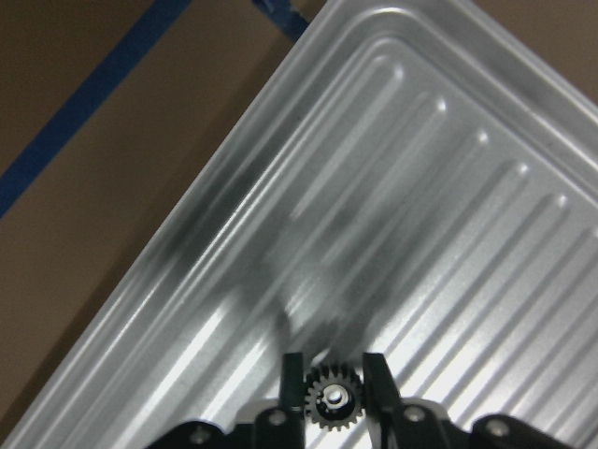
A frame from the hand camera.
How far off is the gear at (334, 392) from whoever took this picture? About 15.2 cm.
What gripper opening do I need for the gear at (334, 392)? About 1.6 cm.
